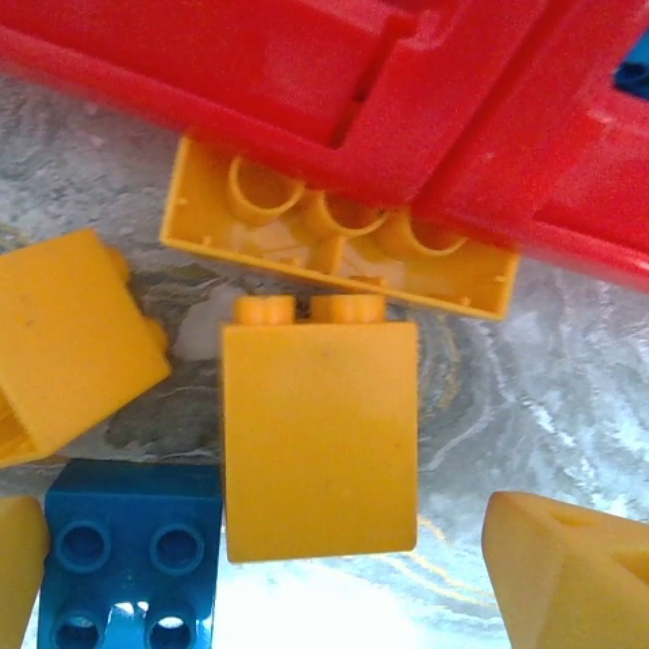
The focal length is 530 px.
- If I'm the end effector, what's the offset to the yellow brick located at [318, 440] from my fingertips?
- right by 0.9 centimetres; up by 1.8 centimetres; forward by 0.0 centimetres
- Before approaching the red tray located at [221, 68], how far must I move horizontally and vertically to be lined up?
(A) left by 0.6 centimetres; up by 7.2 centimetres
(B) left by 0.6 centimetres; down by 7.2 centimetres
- (A)
- how far left-right is the blue brick located at [133, 555] relative to the hand
(A) left by 2.3 centimetres
(B) right by 2.3 centimetres
- (A)
